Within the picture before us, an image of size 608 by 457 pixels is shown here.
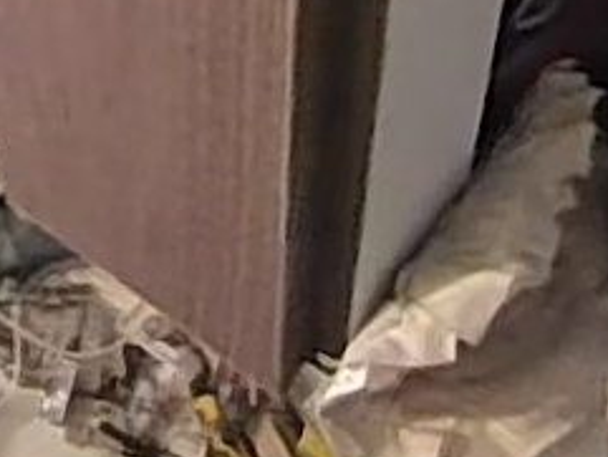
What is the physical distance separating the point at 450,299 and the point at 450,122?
0.07 meters

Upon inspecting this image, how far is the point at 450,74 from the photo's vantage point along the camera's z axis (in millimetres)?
533

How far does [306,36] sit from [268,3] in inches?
0.86

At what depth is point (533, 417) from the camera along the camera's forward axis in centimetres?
60.0

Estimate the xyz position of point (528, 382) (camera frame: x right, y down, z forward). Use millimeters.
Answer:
(89, 62, 608)

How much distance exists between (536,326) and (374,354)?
3.37 inches

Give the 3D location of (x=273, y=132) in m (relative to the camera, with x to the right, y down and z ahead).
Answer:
(-0.010, -0.031, 0.490)

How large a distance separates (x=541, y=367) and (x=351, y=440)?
0.08 meters

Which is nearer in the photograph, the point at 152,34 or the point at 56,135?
the point at 152,34

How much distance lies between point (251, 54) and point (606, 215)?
8.96 inches

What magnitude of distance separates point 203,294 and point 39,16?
0.14 meters

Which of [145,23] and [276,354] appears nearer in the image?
[145,23]

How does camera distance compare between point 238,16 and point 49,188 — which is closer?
point 238,16

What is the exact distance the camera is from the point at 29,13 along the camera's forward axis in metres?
0.55

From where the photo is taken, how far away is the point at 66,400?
1273 millimetres

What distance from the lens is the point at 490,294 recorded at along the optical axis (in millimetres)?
555

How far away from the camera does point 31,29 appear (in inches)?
21.88

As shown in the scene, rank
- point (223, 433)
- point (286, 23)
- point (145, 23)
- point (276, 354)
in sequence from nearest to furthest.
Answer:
point (286, 23) → point (145, 23) → point (276, 354) → point (223, 433)

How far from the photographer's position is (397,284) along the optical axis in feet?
1.93

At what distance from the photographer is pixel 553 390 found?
60.6 centimetres

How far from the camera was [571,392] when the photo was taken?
1.982ft

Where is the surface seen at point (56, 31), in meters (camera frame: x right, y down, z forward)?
(-0.089, -0.071, 0.542)

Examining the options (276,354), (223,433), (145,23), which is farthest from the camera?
(223,433)
